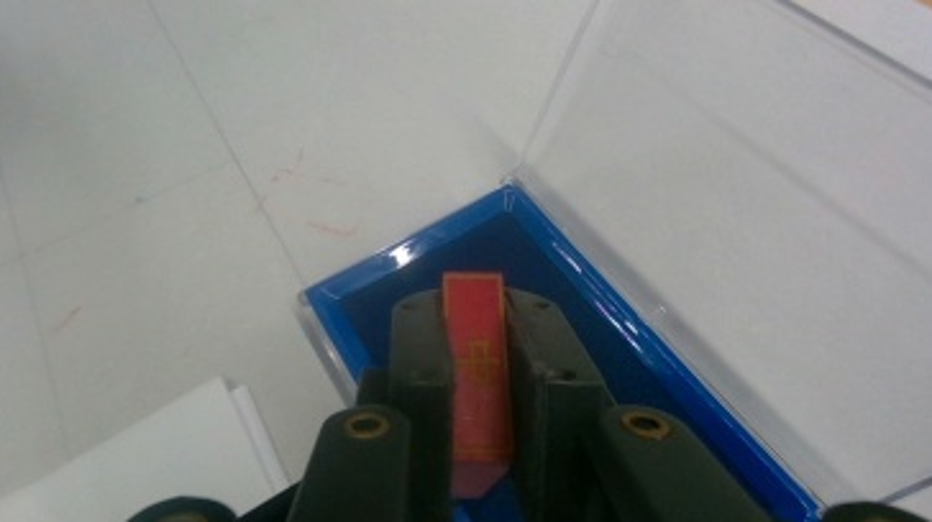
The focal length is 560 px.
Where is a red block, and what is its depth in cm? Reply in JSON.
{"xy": [472, 290], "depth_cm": 10.6}
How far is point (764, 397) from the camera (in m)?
0.168
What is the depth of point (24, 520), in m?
0.166
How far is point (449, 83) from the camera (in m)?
0.247
